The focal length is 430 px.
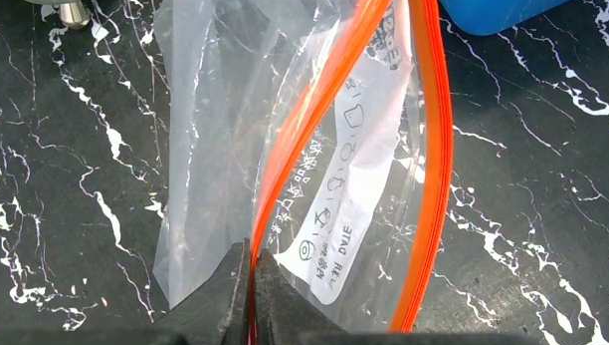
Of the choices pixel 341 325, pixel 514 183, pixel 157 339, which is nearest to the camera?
pixel 157 339

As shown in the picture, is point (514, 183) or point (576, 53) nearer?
point (514, 183)

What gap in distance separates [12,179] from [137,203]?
119 millimetres

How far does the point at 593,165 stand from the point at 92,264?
1.286ft

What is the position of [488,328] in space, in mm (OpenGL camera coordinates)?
(129, -110, -311)

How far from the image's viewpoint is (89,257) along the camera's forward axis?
0.328m

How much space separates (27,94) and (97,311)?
207 millimetres

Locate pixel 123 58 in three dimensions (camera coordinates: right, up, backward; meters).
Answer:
(-0.161, 0.102, -0.375)

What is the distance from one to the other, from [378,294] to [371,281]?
0.034 ft

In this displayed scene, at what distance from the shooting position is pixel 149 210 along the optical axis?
338mm

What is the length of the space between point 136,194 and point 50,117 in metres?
0.112

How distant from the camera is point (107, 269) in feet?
1.068

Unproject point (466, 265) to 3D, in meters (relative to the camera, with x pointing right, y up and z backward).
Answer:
(0.117, -0.068, -0.323)

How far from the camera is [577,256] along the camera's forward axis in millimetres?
323

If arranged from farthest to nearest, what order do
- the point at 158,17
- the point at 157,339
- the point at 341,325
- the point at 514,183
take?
the point at 158,17
the point at 514,183
the point at 341,325
the point at 157,339

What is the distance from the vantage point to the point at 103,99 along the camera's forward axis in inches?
14.38

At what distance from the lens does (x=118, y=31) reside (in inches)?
15.08

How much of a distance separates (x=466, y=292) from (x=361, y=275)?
0.075 meters

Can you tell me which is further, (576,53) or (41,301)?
(576,53)

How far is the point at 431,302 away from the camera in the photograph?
0.316 meters

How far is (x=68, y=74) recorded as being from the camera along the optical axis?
37.3cm

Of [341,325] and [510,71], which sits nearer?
[341,325]

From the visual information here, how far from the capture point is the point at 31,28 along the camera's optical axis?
387 millimetres
